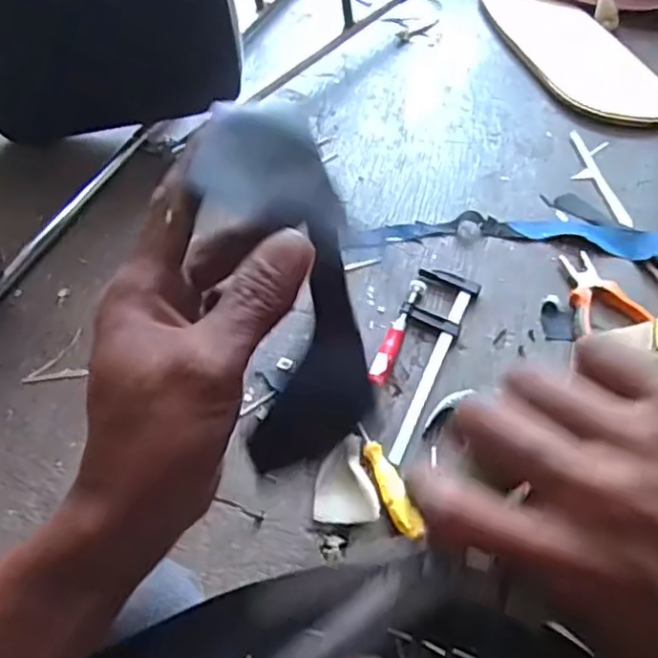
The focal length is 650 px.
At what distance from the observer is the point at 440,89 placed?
1.037 metres

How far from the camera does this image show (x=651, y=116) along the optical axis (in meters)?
0.983

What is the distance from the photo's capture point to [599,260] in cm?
87.2

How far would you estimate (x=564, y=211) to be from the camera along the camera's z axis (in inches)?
36.09

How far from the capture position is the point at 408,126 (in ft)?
3.258

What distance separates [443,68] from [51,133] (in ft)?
2.062

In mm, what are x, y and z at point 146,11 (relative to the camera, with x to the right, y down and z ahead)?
(-246, -428, 842)

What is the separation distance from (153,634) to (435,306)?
60.3 cm

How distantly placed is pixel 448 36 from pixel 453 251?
0.439 meters

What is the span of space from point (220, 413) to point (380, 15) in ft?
3.194

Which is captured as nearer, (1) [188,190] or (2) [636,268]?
(1) [188,190]

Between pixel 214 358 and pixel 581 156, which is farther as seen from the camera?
pixel 581 156

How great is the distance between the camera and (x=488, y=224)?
887mm

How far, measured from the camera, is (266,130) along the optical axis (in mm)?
260

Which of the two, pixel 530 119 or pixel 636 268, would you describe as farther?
pixel 530 119

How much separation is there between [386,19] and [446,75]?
0.511 ft

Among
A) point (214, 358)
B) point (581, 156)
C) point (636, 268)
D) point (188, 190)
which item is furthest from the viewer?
point (581, 156)

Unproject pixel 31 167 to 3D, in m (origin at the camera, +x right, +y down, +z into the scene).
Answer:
(-0.449, -0.244, 0.952)

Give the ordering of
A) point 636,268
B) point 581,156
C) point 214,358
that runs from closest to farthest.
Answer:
point 214,358
point 636,268
point 581,156

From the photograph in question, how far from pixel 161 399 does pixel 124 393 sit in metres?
0.014

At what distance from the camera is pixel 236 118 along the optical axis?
25.7 cm

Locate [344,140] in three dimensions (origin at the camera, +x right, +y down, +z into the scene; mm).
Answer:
(23, -283, 967)

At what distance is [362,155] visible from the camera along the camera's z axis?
0.954 metres
